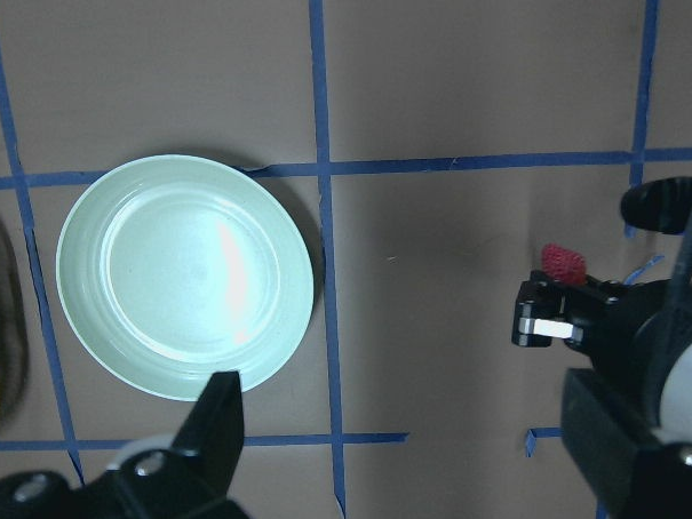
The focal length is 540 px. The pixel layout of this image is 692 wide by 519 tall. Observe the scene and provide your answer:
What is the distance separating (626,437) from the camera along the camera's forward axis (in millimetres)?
109

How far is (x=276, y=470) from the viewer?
482mm

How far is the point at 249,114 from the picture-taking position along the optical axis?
1.310ft

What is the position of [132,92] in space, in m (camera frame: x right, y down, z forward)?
(-0.158, -0.124, 0.399)

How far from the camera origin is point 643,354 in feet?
0.770

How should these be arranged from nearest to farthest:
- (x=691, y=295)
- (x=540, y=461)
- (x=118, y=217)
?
(x=691, y=295) < (x=118, y=217) < (x=540, y=461)

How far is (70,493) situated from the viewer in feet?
0.326

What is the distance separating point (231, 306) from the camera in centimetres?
43.6

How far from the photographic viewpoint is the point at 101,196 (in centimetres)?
40.3

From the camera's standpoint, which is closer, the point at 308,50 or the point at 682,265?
the point at 682,265

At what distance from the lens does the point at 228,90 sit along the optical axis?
1.298 ft

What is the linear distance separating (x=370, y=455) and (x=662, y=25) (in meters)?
0.409

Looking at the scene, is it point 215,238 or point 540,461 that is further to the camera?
point 540,461

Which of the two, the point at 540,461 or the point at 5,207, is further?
the point at 540,461

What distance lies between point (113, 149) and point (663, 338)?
383mm

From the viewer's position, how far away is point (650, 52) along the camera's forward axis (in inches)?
14.75

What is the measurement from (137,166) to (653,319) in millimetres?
343

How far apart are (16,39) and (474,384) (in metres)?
0.442

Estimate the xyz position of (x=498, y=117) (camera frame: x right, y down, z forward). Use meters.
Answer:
(0.113, -0.105, 0.391)

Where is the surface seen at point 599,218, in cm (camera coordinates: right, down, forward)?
(19.7, -3.1, 40.8)

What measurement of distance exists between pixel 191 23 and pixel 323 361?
27.9 centimetres

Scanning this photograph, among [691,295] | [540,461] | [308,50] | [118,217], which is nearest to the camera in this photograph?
[691,295]

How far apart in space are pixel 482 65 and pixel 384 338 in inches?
8.85
